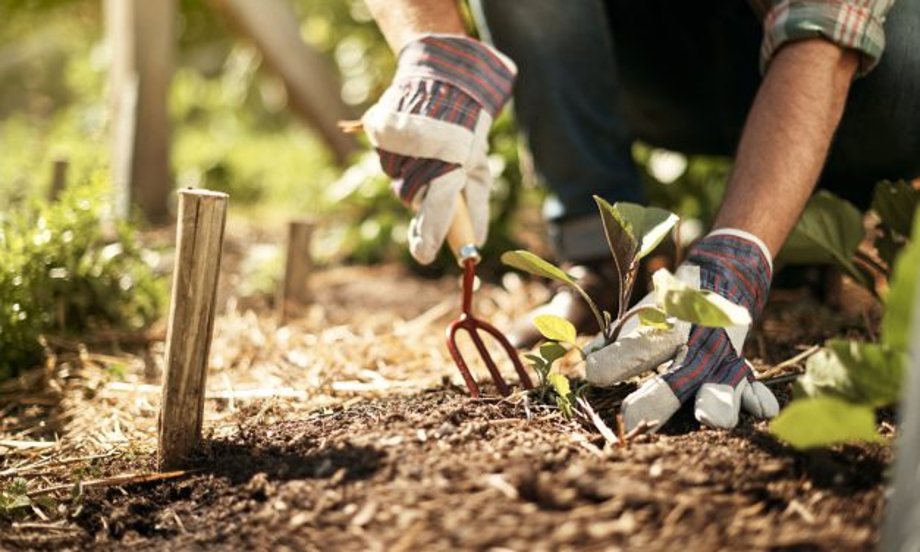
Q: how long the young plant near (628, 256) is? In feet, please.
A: 0.7
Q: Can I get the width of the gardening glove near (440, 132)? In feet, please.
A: 0.4
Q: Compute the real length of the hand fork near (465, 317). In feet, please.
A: 0.9
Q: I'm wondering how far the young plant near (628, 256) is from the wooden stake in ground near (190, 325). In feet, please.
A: 1.2
